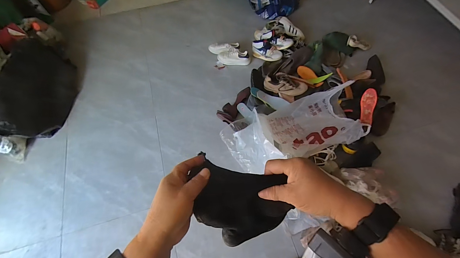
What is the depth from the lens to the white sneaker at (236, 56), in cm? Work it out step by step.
Edges: (217, 57), (249, 57)
Physical size parallel to the image plane ≈ 25.0 cm
Size in pixels = 249 − 217 = 32 px
Focal length ≈ 220 px
Depth = focal length × physical size ÷ size in pixels = 220 × 25.0 ÷ 32 = 171.9 cm
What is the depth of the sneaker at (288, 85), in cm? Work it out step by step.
Edges: (265, 77), (306, 91)
Physical size parallel to the image plane ≈ 28.5 cm
Size in pixels = √((306 − 265)² + (91 − 77)²) = 43 px
Depth = focal length × physical size ÷ size in pixels = 220 × 28.5 ÷ 43 = 145.8 cm
